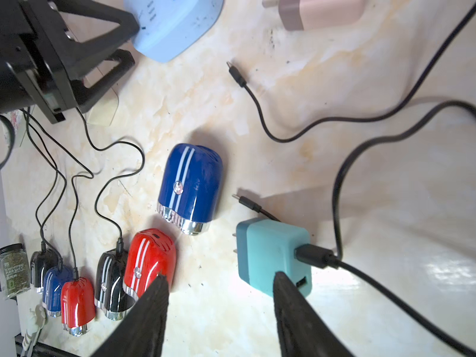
Which side of the black shaver near column 110, row 278 are the jaws on in the picture, left or right? Format: JSON
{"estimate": "right"}
Relative to the line the gripper points along, is the blue shaver more than 4 centimetres off? Format: JSON
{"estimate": false}
If the robot picked up the teal charger, would it need to carry it left or right to reach the red shaver near column 149, row 259? Format: JSON
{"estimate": "left"}
To reach where the black shaver near column 110, row 278 sits, must the teal charger move closer to the camera or farther from the camera? Format: JSON
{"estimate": "farther"}
With the teal charger as the destination, does the red shaver near column 149, row 259 travel closer to the camera or farther from the camera? Format: JSON
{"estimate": "closer"}
As seen in the frame, should the teal charger be carried up or down to reach the blue shaver near column 194, row 185? Format: JSON
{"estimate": "up"}
in the photo, does the blue shaver near column 194, row 185 have to go down or up to get to the black shaver near column 110, row 278? Format: JSON
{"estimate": "down"}
